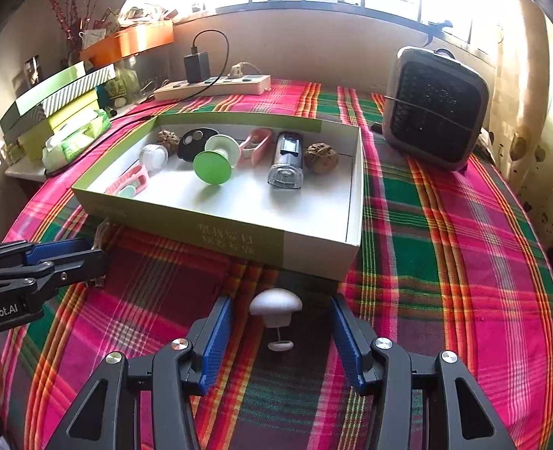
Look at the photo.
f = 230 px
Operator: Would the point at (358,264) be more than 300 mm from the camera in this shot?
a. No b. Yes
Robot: a.
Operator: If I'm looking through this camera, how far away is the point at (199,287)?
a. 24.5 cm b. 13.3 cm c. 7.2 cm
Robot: b.
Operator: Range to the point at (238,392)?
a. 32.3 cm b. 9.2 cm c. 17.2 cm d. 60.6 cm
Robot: b.
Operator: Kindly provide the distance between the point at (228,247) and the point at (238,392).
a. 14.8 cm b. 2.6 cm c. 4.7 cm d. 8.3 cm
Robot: d.
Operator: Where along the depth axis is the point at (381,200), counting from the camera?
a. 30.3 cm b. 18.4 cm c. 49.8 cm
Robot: b.
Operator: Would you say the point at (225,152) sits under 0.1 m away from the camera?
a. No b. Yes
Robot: a.
